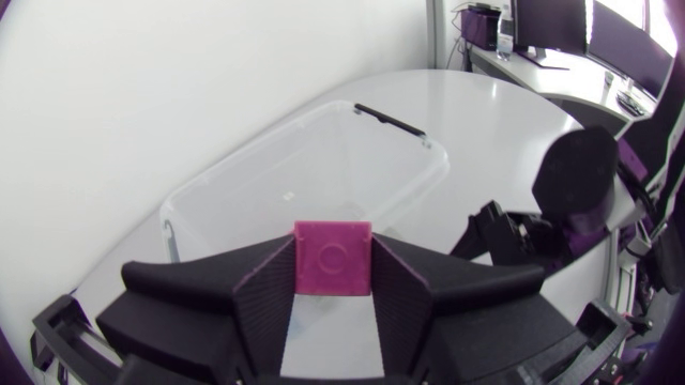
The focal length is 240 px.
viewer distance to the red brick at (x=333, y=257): 0.096 metres
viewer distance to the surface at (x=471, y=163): 0.433 metres
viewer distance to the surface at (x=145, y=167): 0.453 metres
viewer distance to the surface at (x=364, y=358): 0.232 metres
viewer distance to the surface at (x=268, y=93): 0.636 metres
